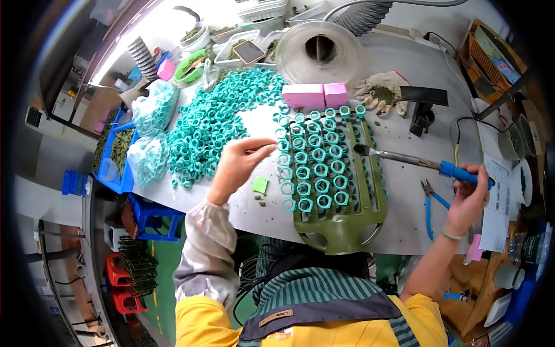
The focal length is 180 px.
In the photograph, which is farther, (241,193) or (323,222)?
(241,193)

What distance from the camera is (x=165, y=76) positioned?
70.5 centimetres

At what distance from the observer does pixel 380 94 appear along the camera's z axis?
16.28 inches

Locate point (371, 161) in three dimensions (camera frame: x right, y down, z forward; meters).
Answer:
(0.189, -0.044, 0.359)

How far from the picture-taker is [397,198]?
1.218ft

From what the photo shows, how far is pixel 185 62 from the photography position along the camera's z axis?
2.097 ft

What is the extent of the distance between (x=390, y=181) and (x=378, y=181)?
7.0cm

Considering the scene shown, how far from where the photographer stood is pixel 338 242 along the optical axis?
325 mm

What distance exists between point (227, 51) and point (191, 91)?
0.26 metres

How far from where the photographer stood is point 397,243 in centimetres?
34.5

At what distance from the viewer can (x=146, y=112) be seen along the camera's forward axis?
501 mm

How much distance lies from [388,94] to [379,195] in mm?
313

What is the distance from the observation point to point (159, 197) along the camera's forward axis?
554 mm

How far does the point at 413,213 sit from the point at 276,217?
1.137ft

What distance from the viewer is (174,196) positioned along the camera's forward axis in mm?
544

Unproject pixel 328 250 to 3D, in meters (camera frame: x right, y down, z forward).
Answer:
(0.086, 0.140, 0.337)

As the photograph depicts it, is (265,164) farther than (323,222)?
Yes

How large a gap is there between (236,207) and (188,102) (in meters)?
0.52

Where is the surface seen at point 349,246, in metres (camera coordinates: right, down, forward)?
(0.120, 0.123, 0.308)

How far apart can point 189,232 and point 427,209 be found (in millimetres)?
534

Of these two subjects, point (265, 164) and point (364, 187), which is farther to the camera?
point (265, 164)
